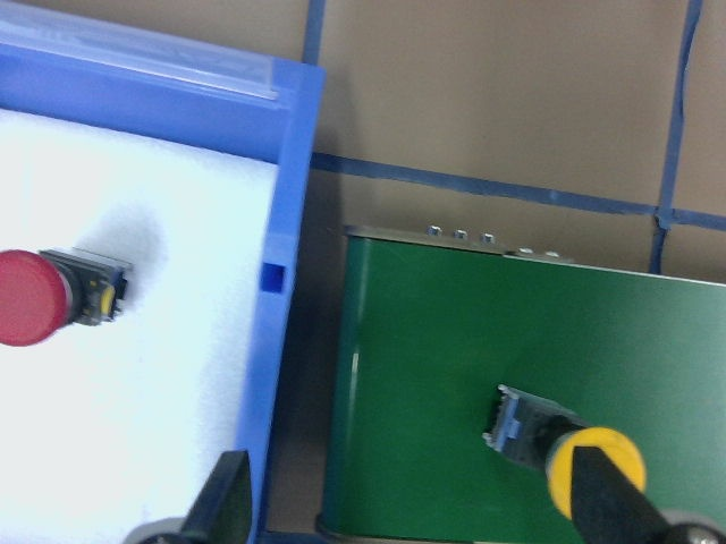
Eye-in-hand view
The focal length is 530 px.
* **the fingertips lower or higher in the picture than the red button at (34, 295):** lower
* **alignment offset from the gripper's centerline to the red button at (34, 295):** left 14.2 centimeters and up 4.4 centimeters
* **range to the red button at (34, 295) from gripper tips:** 15.7 centimeters
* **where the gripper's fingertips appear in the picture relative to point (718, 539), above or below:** above
